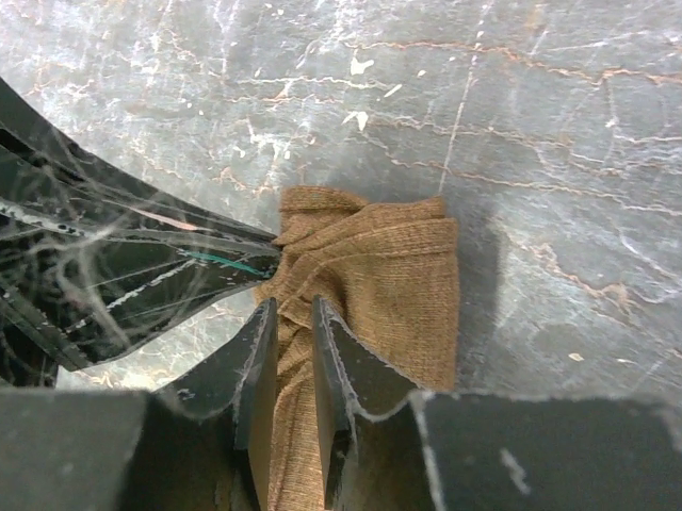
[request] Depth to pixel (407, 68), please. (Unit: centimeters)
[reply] 19.2 centimetres
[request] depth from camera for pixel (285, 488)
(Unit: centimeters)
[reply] 19.9 centimetres
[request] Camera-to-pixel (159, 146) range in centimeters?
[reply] 28.2 centimetres
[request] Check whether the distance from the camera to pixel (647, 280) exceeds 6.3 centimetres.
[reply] yes
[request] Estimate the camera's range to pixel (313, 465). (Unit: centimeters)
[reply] 19.8 centimetres
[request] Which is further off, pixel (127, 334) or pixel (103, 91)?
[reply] pixel (103, 91)
